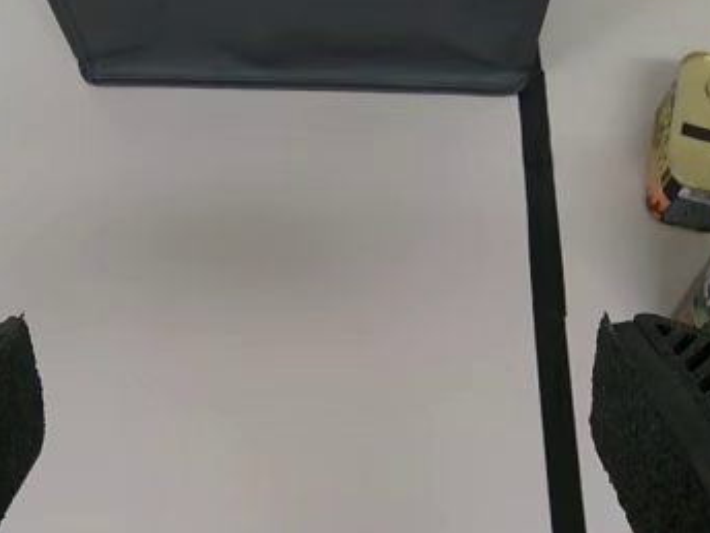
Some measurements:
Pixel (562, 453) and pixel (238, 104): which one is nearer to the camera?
Pixel (562, 453)
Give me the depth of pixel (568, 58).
56.0 centimeters
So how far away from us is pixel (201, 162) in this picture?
52.4 centimeters
